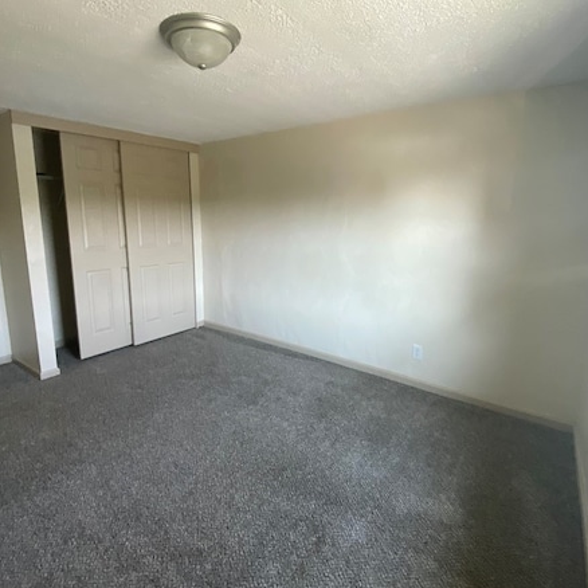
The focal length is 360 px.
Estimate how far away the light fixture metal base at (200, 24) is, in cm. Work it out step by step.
Edges: (158, 28), (240, 32)
Real span ≈ 31.4 cm
Span in pixels = √((240 - 158)² + (32 - 28)²) = 82 px
Depth = focal length · real span / span in pixels = 360 · 31.4 / 82 = 137.9 cm
